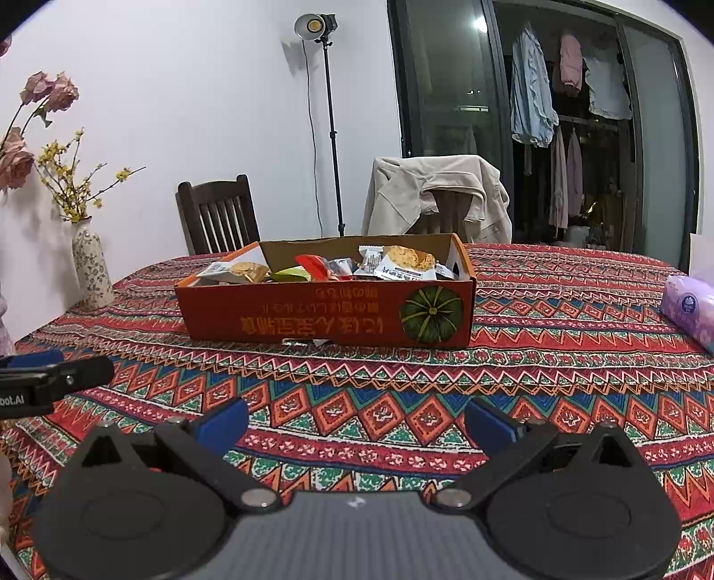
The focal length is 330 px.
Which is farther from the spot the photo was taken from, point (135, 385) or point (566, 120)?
point (566, 120)

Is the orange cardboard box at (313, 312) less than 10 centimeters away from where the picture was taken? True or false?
False.

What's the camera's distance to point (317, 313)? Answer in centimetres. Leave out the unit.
32.0

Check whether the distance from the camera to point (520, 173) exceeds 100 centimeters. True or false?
True.

